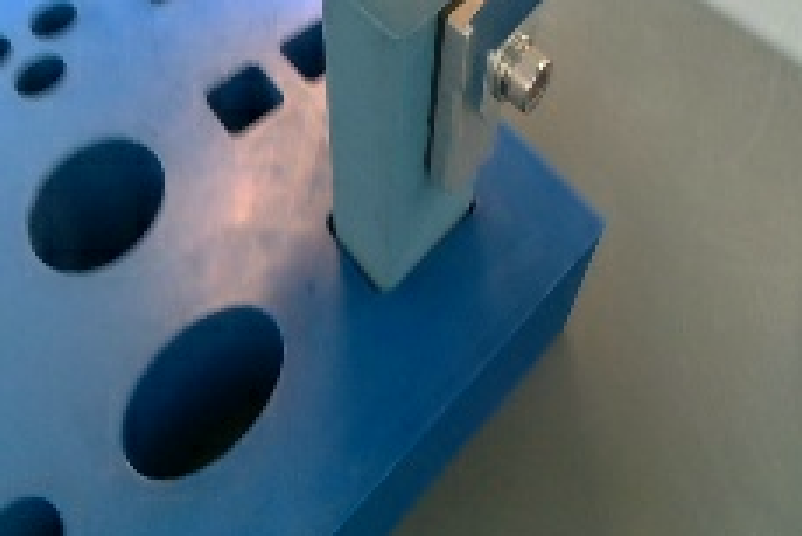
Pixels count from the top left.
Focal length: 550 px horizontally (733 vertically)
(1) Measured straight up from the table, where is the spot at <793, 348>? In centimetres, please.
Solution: Approximately 0.0 cm.
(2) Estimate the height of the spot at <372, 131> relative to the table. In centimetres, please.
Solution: Approximately 9.4 cm.
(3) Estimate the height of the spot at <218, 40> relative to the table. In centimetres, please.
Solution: Approximately 4.8 cm.
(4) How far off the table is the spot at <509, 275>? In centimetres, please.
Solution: Approximately 4.8 cm.
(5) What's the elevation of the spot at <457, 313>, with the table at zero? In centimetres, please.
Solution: Approximately 4.9 cm.
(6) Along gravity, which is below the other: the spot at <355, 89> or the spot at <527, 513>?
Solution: The spot at <527, 513>.
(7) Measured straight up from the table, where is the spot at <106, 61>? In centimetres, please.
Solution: Approximately 4.9 cm.
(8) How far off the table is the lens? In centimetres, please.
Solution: Approximately 18.8 cm.
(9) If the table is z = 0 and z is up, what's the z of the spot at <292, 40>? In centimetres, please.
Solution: Approximately 4.6 cm.
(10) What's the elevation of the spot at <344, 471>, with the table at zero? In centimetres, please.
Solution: Approximately 4.9 cm.
